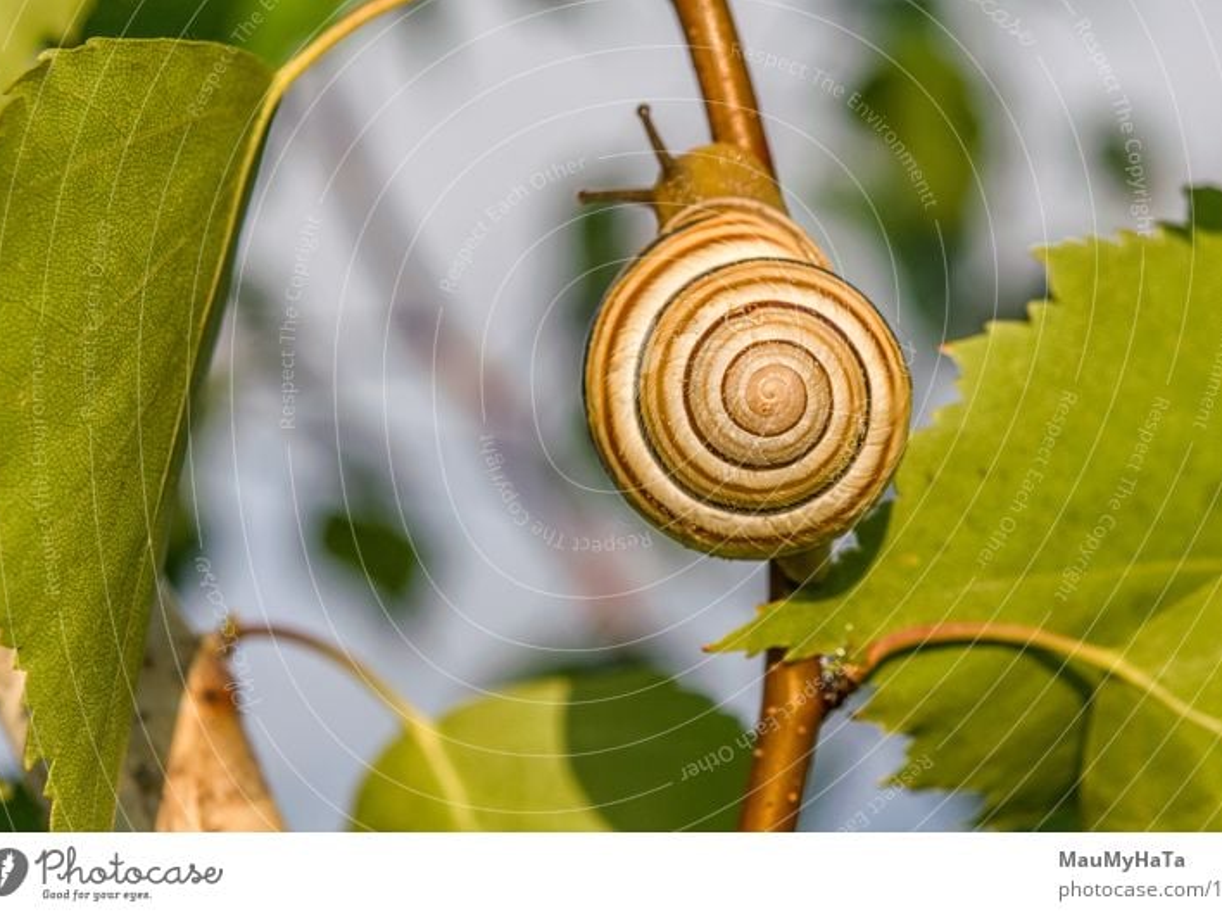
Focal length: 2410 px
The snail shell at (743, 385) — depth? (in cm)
Its depth is about 14.1 centimeters.
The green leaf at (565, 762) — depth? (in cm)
Its depth is about 17.4 centimeters.
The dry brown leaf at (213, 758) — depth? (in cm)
Its depth is about 15.5 centimeters.
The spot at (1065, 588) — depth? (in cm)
Its depth is about 15.8 centimeters.
